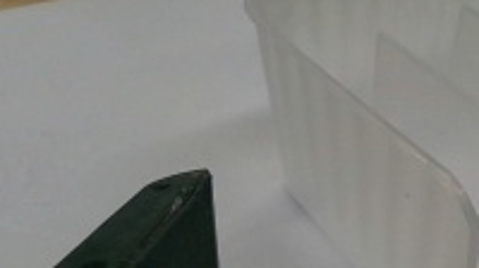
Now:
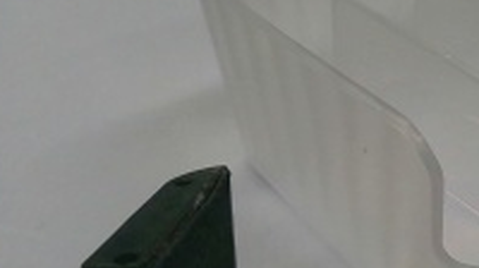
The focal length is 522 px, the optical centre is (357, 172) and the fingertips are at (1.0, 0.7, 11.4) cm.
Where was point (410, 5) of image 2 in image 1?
[449, 50]
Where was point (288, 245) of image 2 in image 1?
out of view
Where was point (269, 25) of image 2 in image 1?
[316, 66]
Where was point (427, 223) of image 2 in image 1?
out of view
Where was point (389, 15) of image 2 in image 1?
[428, 59]
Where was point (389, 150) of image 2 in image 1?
[429, 196]
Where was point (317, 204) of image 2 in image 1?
[353, 236]
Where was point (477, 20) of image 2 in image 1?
out of view
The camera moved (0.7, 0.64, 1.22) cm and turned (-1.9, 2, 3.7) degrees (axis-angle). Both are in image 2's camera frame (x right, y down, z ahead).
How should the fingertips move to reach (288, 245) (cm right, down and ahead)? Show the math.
In image 1: out of view, so can't triangulate
Depth ~ 20.1 cm
Right of the camera = (x - centre x) * depth / focal length = (288 - 357) * 20.1 / 522 = -2.7 cm
Down from the camera = (y - centre y) * depth / focal length = (245 - 172) * 20.1 / 522 = 2.8 cm
From the fingertips = (right, down, depth) - fingertips = (-2.7, 2.8, 20.1) - (1.0, 0.7, 11.4) = (-3.7, 2.1, 8.7) cm
Between the fingers? no
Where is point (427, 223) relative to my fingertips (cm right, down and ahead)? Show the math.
In image 1: out of view, so can't triangulate
Depth ~ 12.8 cm
Right of the camera = (x - centre x) * depth / focal length = (427 - 357) * 12.8 / 522 = 1.7 cm
Down from the camera = (y - centre y) * depth / focal length = (223 - 172) * 12.8 / 522 = 1.3 cm
From the fingertips = (right, down, depth) - fingertips = (1.7, 1.3, 12.8) - (1.0, 0.7, 11.4) = (0.7, 0.6, 1.4) cm
Between the fingers? maybe
